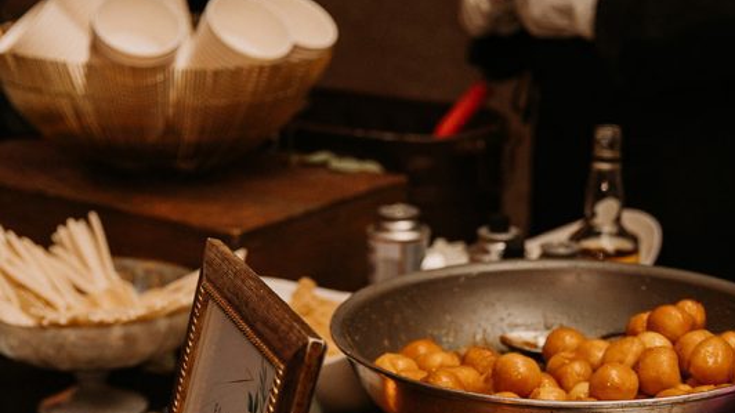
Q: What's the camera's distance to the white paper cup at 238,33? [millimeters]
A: 1735 millimeters
